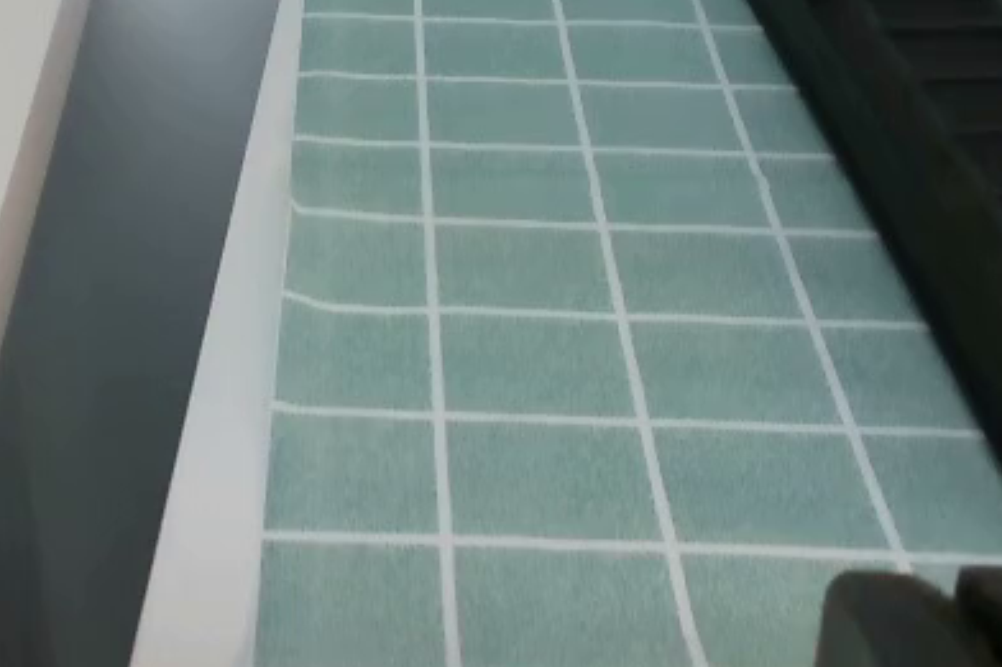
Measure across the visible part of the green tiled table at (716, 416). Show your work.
Actual size ~ 17.6 cm
Opposite edges: (277, 386), (981, 435)
Size in the image = sqrt((981 - 277)**2 + (435 - 386)**2) = 706 px
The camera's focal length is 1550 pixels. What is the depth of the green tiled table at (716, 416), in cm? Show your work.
Distance = focal length * actual size / size in the image = 1550 * 17.6 / 706 = 38.6 cm
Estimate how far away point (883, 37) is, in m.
0.470
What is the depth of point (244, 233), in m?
0.462
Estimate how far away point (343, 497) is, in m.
0.370
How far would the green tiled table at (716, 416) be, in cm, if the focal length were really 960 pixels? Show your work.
Distance = focal length * actual size / size in the image = 960 * 17.6 / 706 = 23.9 cm
